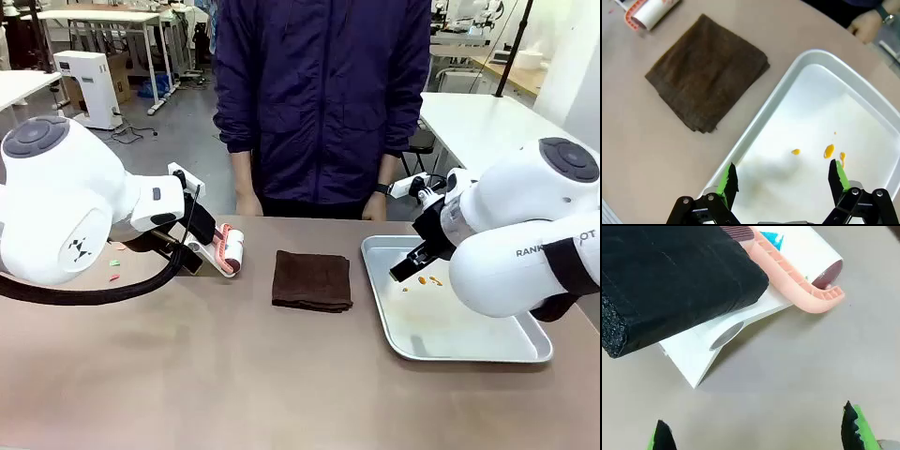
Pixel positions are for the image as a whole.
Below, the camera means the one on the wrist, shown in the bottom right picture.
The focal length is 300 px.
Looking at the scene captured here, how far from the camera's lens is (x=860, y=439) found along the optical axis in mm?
108

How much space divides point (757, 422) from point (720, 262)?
0.472ft

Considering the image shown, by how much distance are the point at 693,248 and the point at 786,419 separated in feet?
0.512

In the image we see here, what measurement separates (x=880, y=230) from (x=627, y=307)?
9.14 inches

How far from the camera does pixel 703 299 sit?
0.388 ft

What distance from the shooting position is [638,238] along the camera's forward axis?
4.65 inches

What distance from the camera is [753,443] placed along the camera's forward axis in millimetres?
235

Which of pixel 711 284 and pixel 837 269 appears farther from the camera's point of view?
pixel 837 269

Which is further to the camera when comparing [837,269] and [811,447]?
[811,447]

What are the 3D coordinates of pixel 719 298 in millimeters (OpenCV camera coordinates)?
(-13, -17, 126)

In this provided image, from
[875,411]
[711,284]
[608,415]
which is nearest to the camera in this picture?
[711,284]

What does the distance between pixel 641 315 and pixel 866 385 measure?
19.1 centimetres

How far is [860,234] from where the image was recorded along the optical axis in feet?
0.805

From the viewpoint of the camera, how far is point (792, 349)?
0.240m

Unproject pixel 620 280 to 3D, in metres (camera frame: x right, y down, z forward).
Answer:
(-0.046, -0.020, 0.100)

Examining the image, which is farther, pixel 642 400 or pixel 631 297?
pixel 642 400

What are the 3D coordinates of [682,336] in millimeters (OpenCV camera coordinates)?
(-49, -1, 215)

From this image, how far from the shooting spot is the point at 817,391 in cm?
23.4

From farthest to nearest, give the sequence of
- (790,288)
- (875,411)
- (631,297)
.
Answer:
(875,411) > (790,288) > (631,297)

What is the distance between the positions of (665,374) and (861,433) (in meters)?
0.180

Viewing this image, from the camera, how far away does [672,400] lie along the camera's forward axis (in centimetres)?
24.5

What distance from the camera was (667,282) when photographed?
112mm

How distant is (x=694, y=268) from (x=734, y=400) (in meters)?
0.141
